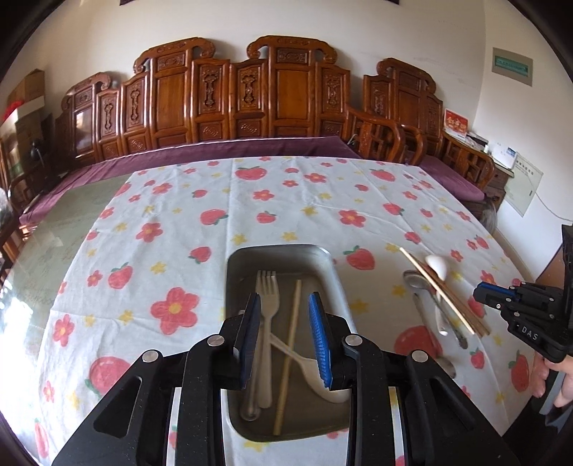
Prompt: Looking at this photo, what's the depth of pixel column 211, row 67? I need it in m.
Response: 0.891m.

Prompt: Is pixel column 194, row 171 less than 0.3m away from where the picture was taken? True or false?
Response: False.

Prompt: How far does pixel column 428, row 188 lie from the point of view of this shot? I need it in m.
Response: 0.572m.

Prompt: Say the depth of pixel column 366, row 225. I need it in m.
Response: 0.401m.

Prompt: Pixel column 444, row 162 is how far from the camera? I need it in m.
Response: 1.241m.

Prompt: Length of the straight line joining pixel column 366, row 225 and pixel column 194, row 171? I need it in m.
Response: 0.454m.

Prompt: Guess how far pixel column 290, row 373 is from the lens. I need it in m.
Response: 0.205m.

